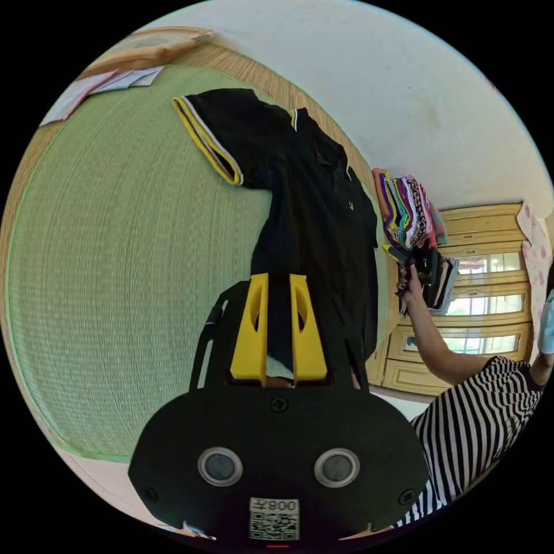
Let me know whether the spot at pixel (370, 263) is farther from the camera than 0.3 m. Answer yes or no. yes
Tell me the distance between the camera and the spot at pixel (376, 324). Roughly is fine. 0.51 m
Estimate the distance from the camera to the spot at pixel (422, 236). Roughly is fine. 0.62 m
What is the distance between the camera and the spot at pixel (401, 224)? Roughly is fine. 0.63 m
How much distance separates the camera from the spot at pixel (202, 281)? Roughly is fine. 0.16 m
